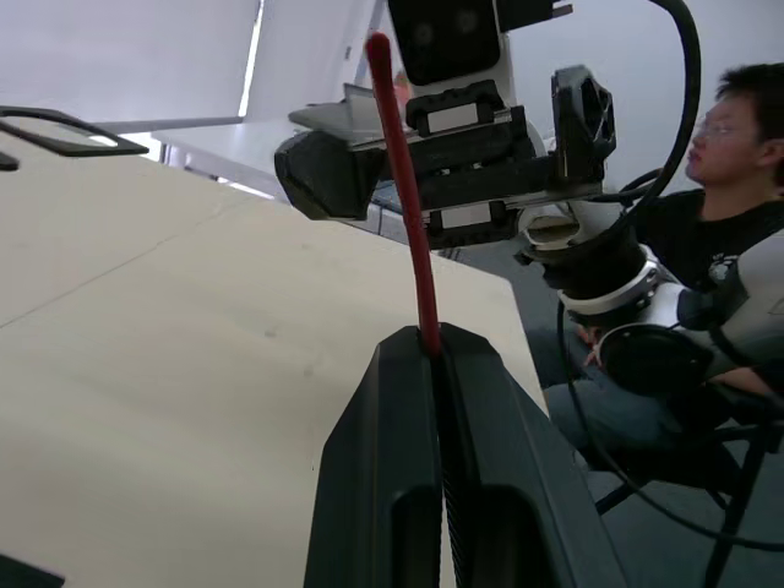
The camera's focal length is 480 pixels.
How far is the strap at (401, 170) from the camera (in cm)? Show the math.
Actual span: about 5.0 cm
Opposite edges: (375, 32), (436, 353)
Span in pixels = sqrt((436 - 375)^2 + (353 - 32)^2) = 327 px
Distance from the camera = focal length * actual span / span in pixels = 480 * 5.0 / 327 = 7.3 cm
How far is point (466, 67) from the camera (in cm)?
18.0
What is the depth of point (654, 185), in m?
0.222
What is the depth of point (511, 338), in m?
0.573
